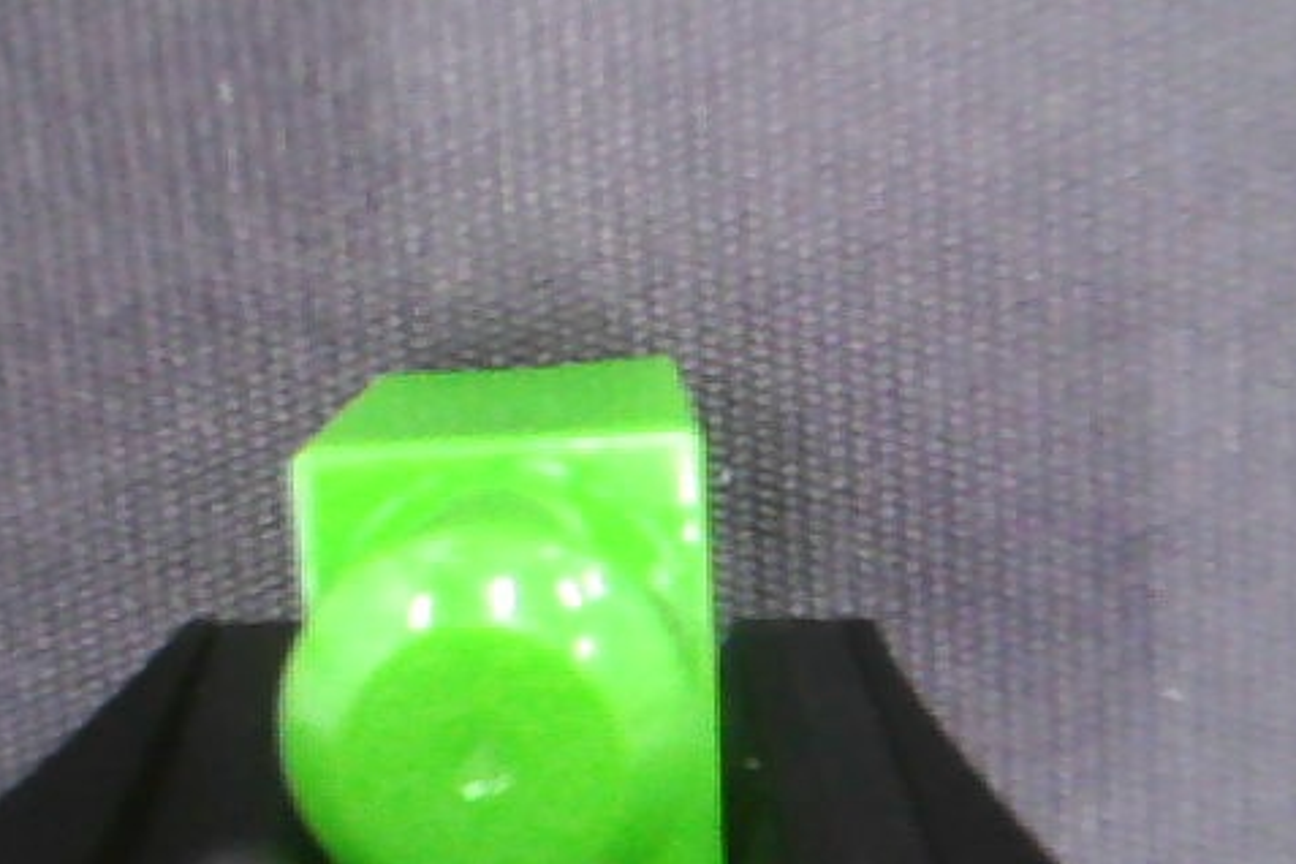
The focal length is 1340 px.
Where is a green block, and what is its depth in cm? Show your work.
Position in the image: (498, 715)
Opposite edges: (280, 719), (717, 691)
Span in the image = sqrt((717 - 280)^2 + (719 - 691)^2) = 438 px
Actual span ≈ 2.8 cm
Distance from the camera = focal length * actual span / span in the image = 1340 * 2.8 / 438 = 8.6 cm
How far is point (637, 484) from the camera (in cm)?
9.2
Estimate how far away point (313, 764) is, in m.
0.083
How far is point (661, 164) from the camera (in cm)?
13.2
